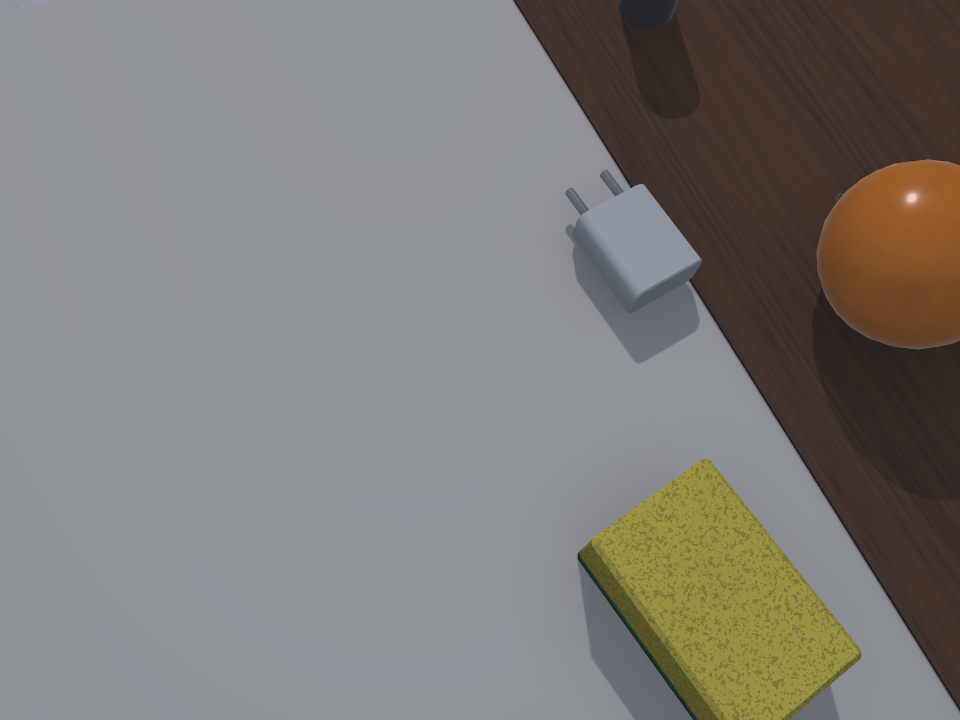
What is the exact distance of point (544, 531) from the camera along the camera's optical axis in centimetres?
35.6

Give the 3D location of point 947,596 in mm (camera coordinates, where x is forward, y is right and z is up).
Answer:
(355, 186, -94)

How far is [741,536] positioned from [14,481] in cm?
27.9

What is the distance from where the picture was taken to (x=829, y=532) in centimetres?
36.3

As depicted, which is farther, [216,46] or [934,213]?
[216,46]

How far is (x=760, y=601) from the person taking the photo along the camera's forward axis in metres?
0.317

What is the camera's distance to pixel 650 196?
39.0 cm

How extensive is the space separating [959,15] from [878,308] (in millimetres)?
217

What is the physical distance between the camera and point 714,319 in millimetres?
394

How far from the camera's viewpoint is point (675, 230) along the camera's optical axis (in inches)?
15.12

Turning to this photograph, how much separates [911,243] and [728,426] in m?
0.101

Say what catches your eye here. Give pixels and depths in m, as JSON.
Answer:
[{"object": "sponge", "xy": [717, 603], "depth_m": 0.316}]

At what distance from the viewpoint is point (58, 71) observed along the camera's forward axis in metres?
0.420

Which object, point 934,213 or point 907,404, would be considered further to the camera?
point 907,404

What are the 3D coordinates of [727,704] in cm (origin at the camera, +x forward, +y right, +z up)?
(30.4, 8.4, -11.7)

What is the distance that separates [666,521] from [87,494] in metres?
0.223

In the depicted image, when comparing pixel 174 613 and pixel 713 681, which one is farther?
pixel 174 613

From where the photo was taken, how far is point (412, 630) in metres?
0.339
